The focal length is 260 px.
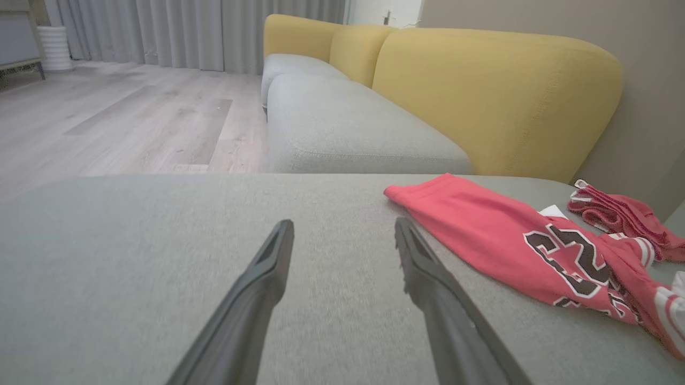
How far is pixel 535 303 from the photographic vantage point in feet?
0.83

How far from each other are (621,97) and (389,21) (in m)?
1.84

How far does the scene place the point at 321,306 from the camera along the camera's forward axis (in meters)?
0.22

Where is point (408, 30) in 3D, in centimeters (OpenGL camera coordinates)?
(33.6, 88.7, -131.3)

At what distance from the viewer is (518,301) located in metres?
0.25

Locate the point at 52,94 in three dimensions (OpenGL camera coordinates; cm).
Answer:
(-203.9, 77.3, -171.1)

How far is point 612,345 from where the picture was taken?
229 mm

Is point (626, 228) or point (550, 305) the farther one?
point (626, 228)

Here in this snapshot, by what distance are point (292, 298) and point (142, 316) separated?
113 mm

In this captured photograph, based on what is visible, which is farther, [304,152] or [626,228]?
[304,152]

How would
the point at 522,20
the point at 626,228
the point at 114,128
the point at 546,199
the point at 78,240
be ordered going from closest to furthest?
the point at 78,240 → the point at 626,228 → the point at 546,199 → the point at 522,20 → the point at 114,128

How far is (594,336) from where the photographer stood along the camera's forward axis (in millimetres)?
234

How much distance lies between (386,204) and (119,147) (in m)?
1.41

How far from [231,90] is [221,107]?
64.7cm

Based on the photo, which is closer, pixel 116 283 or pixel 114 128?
pixel 116 283

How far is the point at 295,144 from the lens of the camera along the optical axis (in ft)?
2.13

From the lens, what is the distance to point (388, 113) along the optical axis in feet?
3.03

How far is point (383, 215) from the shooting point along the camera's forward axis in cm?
34.2

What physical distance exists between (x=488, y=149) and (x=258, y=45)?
3.39m

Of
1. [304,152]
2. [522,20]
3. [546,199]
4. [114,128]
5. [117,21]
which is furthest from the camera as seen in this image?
[117,21]

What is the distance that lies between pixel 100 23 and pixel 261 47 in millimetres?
1735

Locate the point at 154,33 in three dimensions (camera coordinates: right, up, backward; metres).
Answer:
(-2.149, 1.961, -2.880)

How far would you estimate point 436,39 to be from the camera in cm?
104.7
